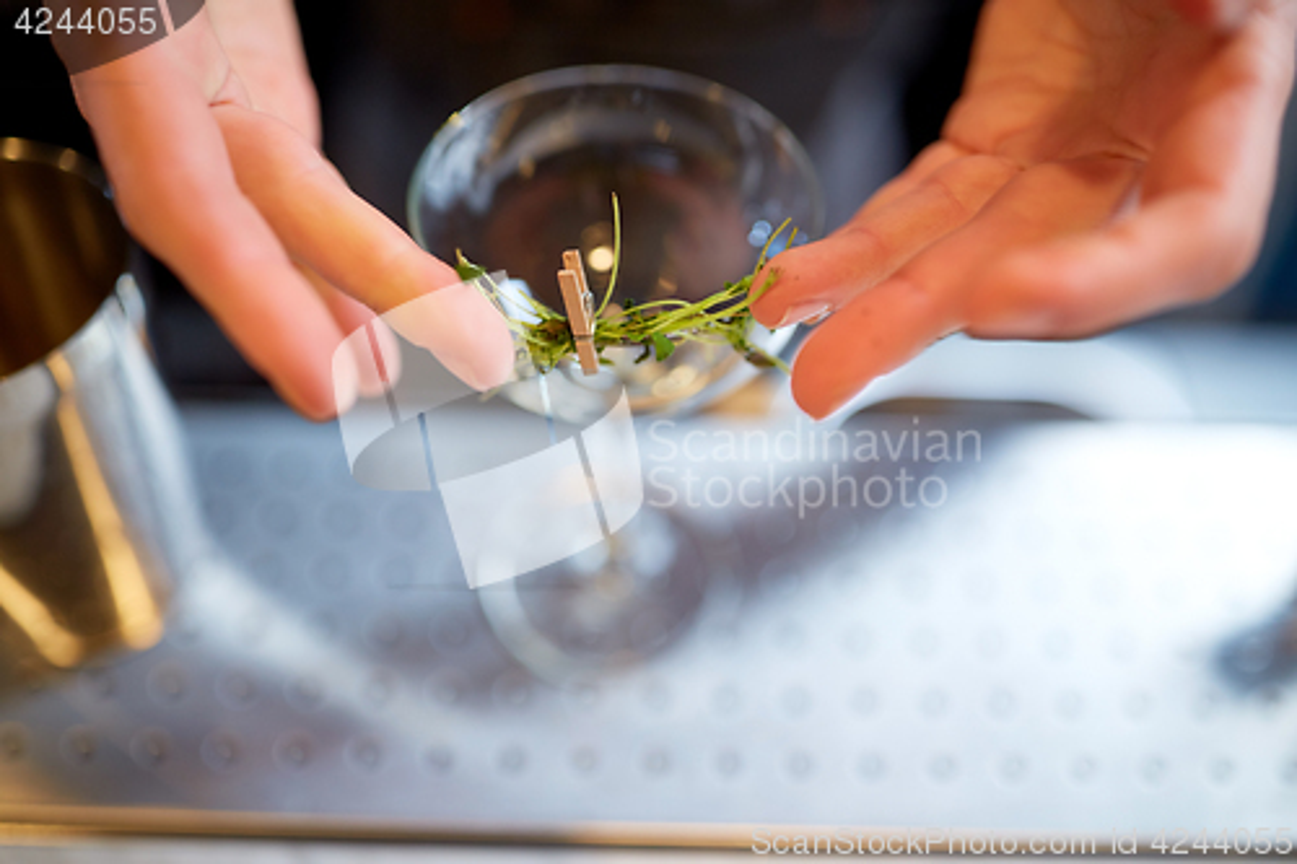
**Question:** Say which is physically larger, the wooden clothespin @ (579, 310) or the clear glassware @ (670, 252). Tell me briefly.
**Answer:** In real life, the clear glassware.

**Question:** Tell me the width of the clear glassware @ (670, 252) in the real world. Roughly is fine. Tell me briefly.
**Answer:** The clear glassware @ (670, 252): about 0.10 m.

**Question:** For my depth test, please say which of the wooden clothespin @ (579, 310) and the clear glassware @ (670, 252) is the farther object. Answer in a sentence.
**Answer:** The clear glassware is deeper.

